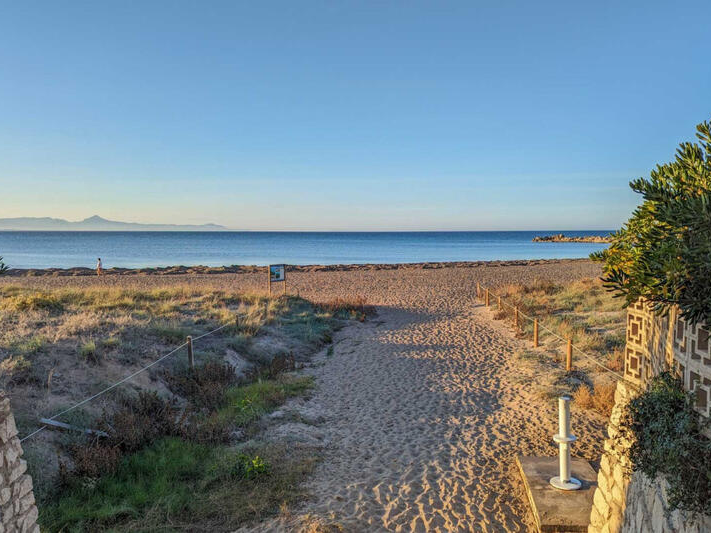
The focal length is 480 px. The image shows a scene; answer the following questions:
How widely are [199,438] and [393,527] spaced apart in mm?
3619

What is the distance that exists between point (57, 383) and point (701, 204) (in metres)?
8.96

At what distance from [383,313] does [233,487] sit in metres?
14.6

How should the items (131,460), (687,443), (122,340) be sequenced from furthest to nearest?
(122,340)
(131,460)
(687,443)

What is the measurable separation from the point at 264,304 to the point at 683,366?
15.9 meters

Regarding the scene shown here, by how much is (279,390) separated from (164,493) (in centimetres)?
416

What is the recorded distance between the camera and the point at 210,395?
9375mm

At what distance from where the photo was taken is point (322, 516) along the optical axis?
18.1 ft

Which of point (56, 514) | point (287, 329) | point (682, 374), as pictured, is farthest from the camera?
point (287, 329)

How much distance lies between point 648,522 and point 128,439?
653 cm

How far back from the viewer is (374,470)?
687 cm

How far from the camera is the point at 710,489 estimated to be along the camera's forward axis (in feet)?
8.68

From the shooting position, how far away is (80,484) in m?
6.03

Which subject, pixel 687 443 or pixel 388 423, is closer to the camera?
pixel 687 443

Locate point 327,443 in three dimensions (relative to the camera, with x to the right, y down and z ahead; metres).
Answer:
(-0.45, 2.89, 7.89)

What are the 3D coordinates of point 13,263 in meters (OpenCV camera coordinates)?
(-39.14, -0.32, 56.74)

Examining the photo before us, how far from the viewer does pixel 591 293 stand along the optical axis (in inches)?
783

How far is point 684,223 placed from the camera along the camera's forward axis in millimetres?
2986

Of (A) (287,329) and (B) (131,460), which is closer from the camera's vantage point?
(B) (131,460)

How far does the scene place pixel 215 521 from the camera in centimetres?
556

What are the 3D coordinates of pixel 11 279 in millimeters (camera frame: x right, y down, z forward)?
(-22441, 862, 32348)

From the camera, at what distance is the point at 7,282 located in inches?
1123
